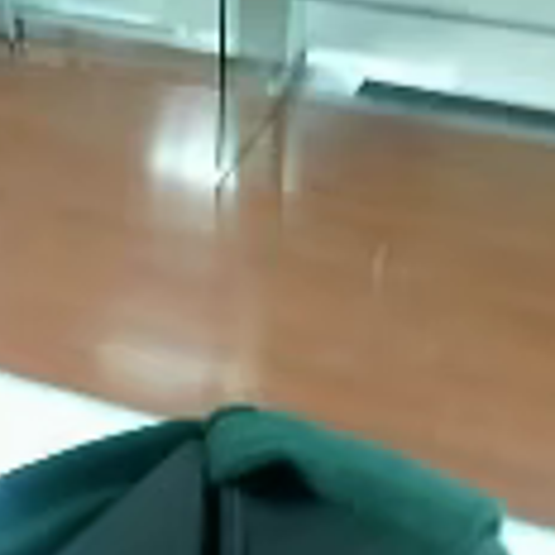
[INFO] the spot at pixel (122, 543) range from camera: 5.7 in
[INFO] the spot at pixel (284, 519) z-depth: 6.2 in
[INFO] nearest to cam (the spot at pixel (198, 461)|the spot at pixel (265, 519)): the spot at pixel (265, 519)
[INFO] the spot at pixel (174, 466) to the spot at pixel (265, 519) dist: 0.8 in
